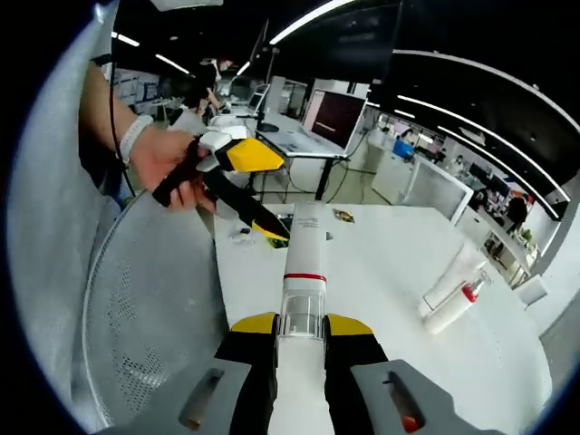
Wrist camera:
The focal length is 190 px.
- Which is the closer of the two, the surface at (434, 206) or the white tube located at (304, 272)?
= white tube located at (304, 272)
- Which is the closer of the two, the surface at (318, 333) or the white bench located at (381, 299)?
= surface at (318, 333)
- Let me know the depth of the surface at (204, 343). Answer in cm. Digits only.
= 20.1
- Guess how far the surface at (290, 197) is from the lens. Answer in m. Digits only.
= 2.131
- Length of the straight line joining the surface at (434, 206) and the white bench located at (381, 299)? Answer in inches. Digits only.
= 41.3
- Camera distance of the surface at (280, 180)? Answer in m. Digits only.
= 2.130
